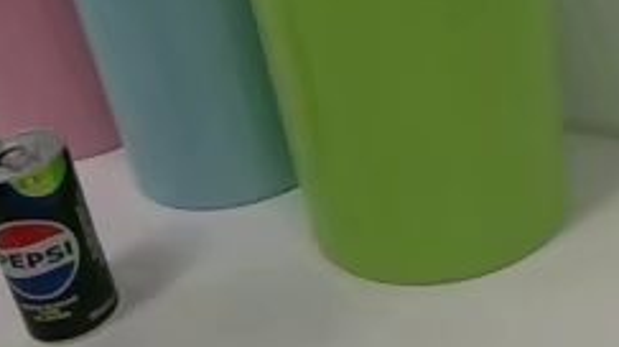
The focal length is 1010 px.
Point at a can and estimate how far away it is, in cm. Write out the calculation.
Pixel: (34, 207)
Edge pixels: (8, 140), (81, 335)
Span in pixels = √((81 − 8)² + (335 − 140)²) = 208 px
True span ≈ 11.1 cm
Distance from the camera = focal length × true span ÷ span in pixels = 1010 × 11.1 ÷ 208 = 53.9 cm
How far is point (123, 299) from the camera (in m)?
0.56
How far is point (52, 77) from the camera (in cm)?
68.9
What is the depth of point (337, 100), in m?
0.48
